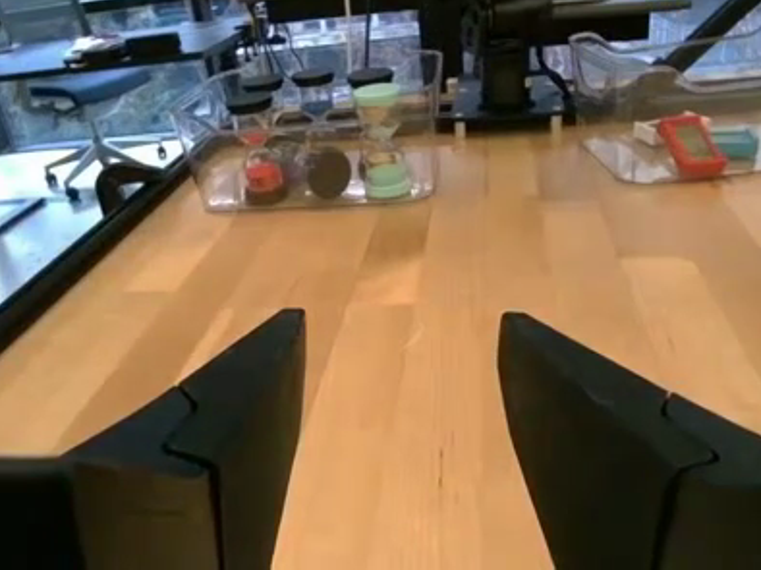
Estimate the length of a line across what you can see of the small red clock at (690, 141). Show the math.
True size: about 6.1 cm
Endpoints: (676, 116), (709, 177)
Apparent size = sqrt((709 - 676)^2 + (177 - 116)^2) = 69 px
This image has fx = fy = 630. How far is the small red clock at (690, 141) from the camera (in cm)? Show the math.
Distance from the camera = focal length * true size / apparent size = 630 * 6.1 / 69 = 55.7 cm
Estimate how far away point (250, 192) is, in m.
0.606
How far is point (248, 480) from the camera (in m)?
0.070
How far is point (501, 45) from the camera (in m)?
0.693
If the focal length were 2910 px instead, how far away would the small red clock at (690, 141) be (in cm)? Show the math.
Distance from the camera = focal length * true size / apparent size = 2910 * 6.1 / 69 = 257.3 cm
